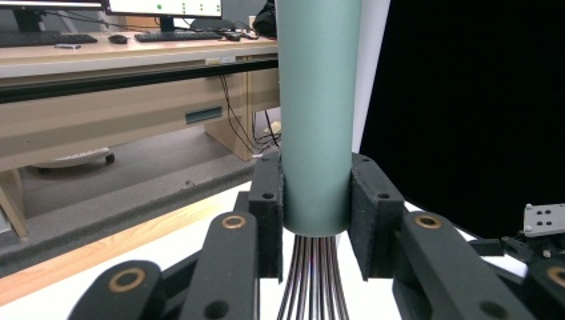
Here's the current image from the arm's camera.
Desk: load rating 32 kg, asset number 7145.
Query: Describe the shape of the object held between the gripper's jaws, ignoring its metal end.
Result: A long, rounded cylinder
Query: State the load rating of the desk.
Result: The desk's load rating is 32 kg.
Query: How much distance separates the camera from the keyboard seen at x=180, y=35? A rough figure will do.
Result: 5 ft
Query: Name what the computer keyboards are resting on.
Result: The desk
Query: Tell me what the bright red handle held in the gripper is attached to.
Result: The handle is pale green rather than red, and it is attached to a bundle of thin metal wires.
